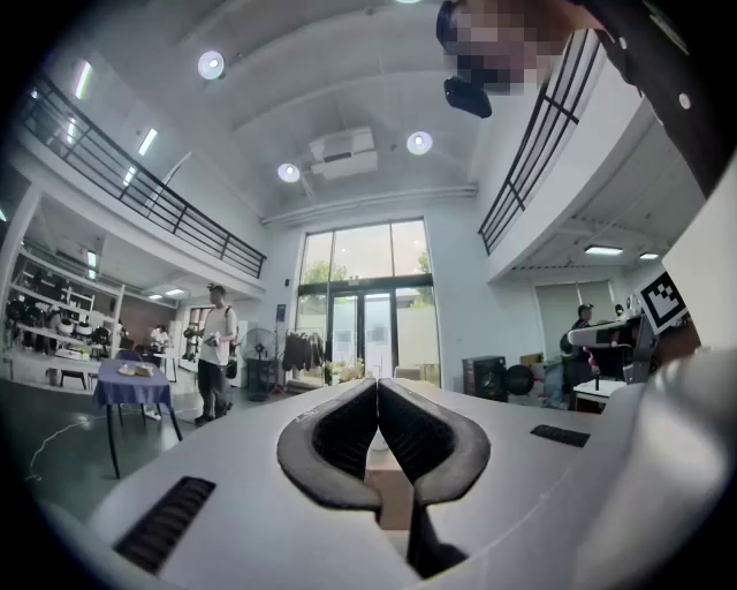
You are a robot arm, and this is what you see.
camera range to the spot at <313, 205> ... 14 feet
the spot at <516, 330> depth from viewpoint ... 10 feet
camera depth of the spot at <354, 279> ... 14 feet
real distance the spot at <516, 330> to the spot at <261, 251> ... 22 feet
the spot at <336, 309> camera depth ... 13 feet
sensor-to-spot at <363, 287> distance ... 13 feet
the spot at <335, 261> distance from lens ... 15 feet
the spot at <261, 251> distance from lens ... 15 feet
